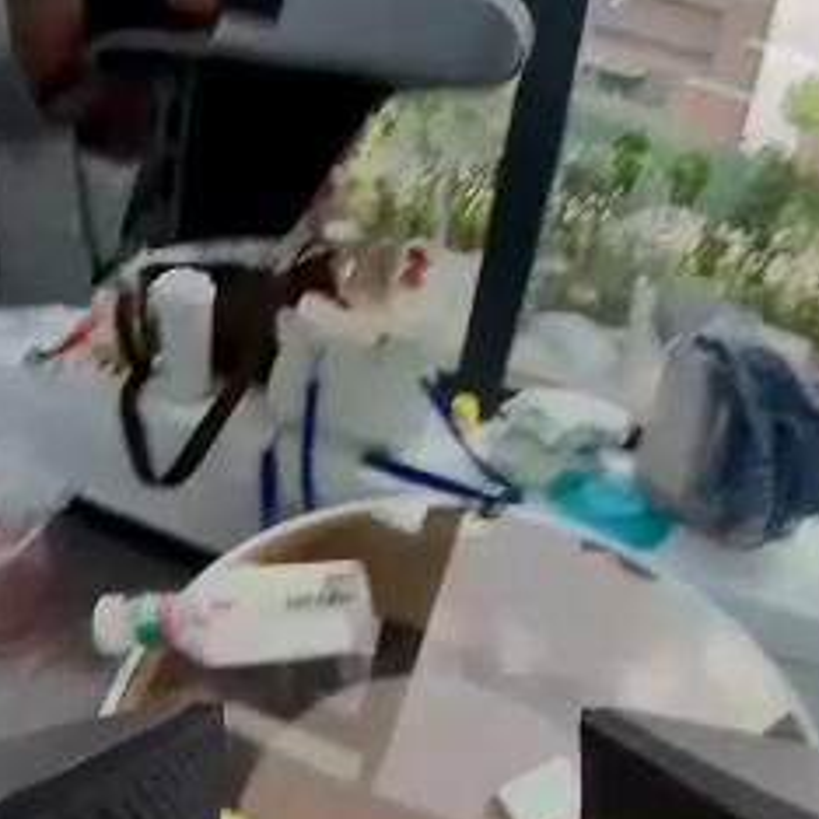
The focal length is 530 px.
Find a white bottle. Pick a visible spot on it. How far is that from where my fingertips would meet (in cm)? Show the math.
Where the fingertips would meet: at (351, 707), depth ≈ 10.7 cm
White bottle: at (243, 614), depth ≈ 38.7 cm
Ahead = object depth - fingertip depth = 38.7 - 10.7 = 28.0 cm
Right of the fingertips ≈ -10.0 cm
Down from the fingertips ≈ 6.6 cm
Distance = sqrt(ahead^2 + right^2 + down^2) = sqrt(28.0^2 + (-10.0)^2 + 6.6^2) = 30.5 cm
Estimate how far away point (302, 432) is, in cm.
72.9
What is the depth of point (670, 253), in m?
0.726
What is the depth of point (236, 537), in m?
0.881
